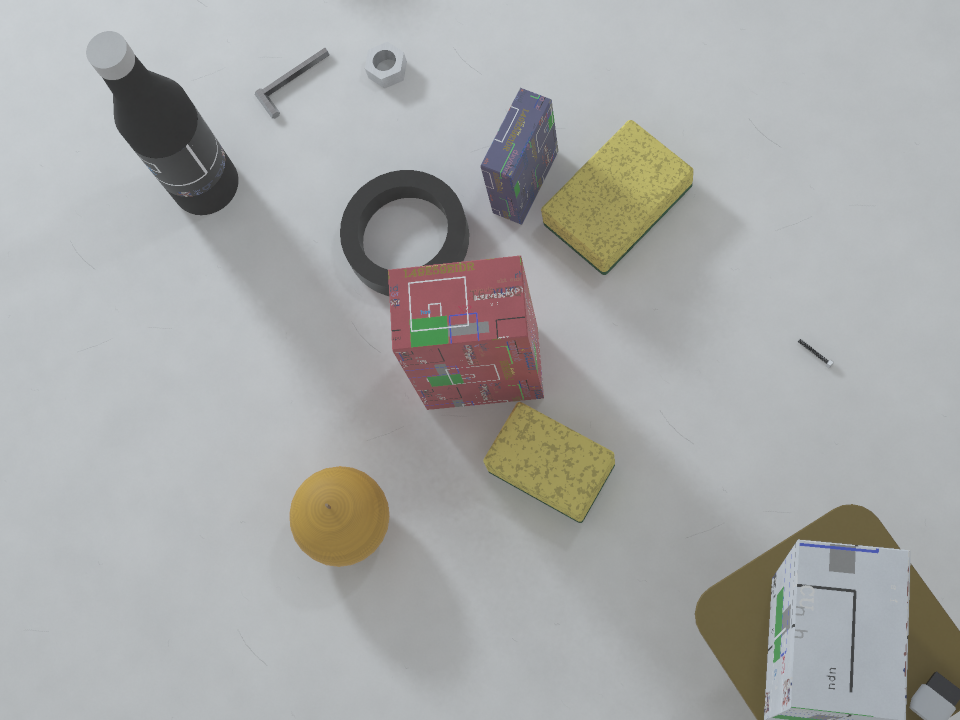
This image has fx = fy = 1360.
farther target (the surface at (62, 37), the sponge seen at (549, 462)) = surface at (62, 37)
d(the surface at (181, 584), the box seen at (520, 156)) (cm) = 43.4
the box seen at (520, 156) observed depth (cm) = 105.8
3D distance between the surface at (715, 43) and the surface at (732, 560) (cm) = 44.6
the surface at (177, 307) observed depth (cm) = 115.8
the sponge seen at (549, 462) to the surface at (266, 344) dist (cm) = 26.7
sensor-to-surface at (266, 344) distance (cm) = 113.9
